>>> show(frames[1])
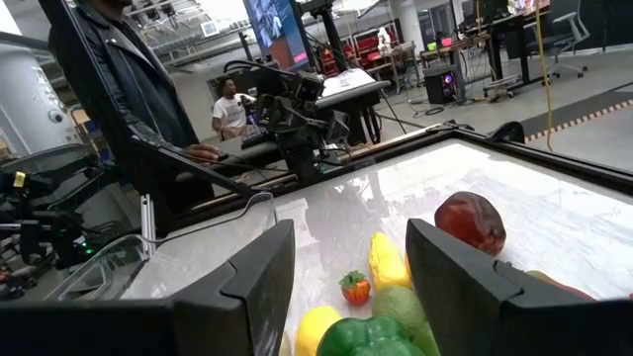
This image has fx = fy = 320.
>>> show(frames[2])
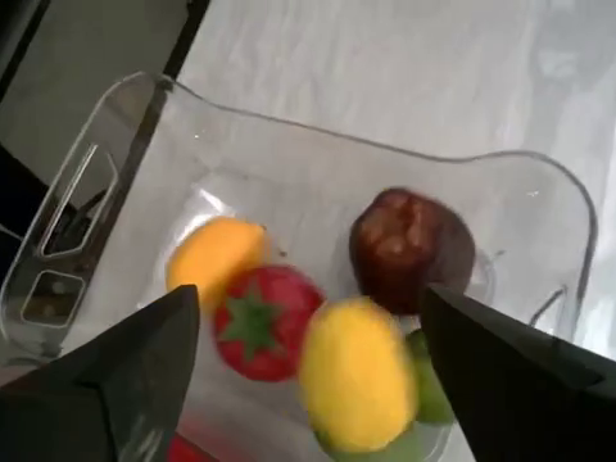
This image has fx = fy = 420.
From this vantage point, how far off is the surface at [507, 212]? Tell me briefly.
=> The camera is 29.0 cm from the surface at [507, 212].
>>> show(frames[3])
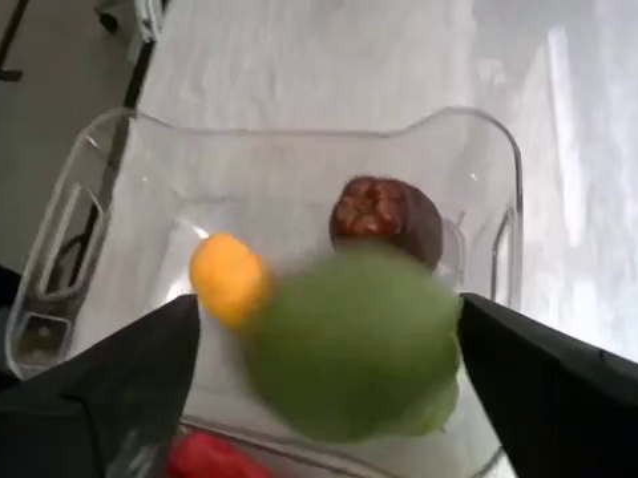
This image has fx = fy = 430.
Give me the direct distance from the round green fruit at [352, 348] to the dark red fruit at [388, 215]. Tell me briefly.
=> That's roughly 15.0 cm.
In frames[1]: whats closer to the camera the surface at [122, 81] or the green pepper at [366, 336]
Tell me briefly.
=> It's the green pepper at [366, 336].
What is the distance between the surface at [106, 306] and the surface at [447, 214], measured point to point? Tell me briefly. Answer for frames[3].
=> 29.0 cm or so.
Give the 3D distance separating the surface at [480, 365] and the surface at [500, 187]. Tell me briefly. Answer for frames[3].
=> ~25.7 cm
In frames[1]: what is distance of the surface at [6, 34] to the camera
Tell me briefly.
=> Looks like 327.2 cm.
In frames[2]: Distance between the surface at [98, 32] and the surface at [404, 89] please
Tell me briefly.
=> Close to 160.9 cm.
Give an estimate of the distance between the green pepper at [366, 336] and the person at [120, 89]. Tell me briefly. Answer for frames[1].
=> Roughly 80.6 cm in a straight line.
